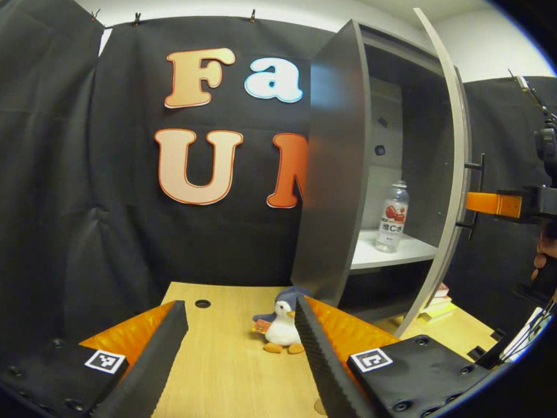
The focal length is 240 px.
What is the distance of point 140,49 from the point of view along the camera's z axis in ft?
2.161

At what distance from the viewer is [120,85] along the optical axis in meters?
0.664

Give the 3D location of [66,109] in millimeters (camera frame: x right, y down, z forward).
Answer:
(-736, -401, 501)

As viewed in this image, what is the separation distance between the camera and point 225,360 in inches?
19.65

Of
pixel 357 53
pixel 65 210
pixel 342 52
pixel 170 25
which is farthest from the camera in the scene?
pixel 170 25

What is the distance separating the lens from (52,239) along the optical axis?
0.503 metres

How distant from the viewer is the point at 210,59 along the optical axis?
0.752 m

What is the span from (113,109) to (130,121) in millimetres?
99

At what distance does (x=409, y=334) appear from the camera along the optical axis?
2.012ft

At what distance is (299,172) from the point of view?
90.2cm

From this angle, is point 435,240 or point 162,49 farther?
point 162,49

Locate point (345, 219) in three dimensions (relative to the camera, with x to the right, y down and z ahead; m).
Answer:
(0.144, 0.027, 0.489)

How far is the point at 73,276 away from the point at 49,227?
0.236 m

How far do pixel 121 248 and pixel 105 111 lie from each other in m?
0.641

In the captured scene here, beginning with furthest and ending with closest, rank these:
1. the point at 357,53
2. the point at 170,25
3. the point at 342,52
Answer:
the point at 170,25 → the point at 342,52 → the point at 357,53

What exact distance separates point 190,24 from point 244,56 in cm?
34.6

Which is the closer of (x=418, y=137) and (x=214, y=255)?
(x=418, y=137)

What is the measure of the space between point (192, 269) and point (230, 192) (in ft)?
1.318

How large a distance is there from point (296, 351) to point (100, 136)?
1.075 m

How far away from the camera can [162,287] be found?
913 millimetres

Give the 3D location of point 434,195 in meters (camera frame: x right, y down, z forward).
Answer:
(0.505, -0.039, 0.634)

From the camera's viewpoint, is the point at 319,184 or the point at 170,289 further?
the point at 170,289

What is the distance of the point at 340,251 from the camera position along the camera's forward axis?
50.1cm
